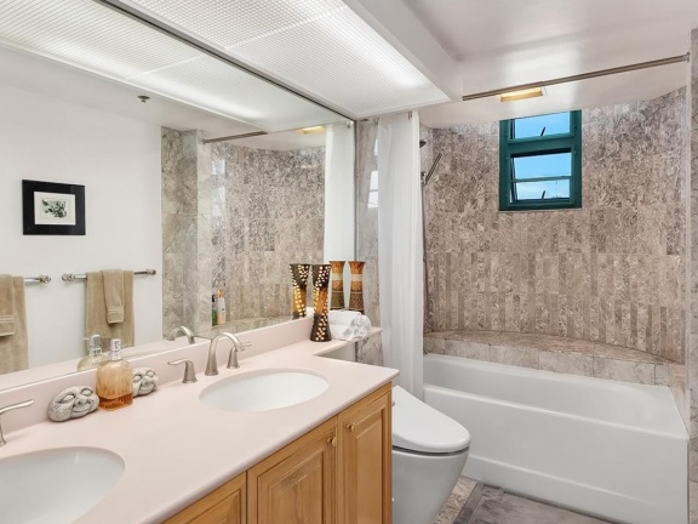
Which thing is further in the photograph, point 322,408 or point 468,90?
point 468,90

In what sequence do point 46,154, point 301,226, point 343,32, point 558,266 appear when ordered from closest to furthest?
point 46,154 < point 343,32 < point 301,226 < point 558,266

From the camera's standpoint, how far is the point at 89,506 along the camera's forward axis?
96 cm

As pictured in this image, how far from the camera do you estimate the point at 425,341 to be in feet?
11.9

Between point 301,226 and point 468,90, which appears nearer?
point 301,226

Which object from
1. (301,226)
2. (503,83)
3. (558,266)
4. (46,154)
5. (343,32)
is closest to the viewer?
(46,154)

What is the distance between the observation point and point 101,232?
1.33 meters

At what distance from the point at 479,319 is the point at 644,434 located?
1673 mm

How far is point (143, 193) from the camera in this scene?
1465mm

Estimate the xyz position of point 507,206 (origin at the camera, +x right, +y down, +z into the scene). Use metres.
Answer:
(1.32, -0.47, 3.79)

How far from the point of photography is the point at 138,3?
139 cm

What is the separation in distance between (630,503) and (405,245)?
1.76 metres

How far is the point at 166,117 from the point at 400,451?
1.70 metres

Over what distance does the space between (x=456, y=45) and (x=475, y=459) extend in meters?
2.34

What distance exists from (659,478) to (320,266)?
1975mm

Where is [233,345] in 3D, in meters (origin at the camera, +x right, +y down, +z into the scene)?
(-0.49, 0.35, 1.81)

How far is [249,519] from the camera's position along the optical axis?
104cm

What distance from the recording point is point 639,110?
331cm

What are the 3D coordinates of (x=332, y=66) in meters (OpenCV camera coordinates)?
(-0.08, -0.90, 1.99)

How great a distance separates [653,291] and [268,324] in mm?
2776

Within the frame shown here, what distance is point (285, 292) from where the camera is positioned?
2.17 m

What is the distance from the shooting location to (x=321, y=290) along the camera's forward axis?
2.33m

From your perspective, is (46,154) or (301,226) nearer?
(46,154)
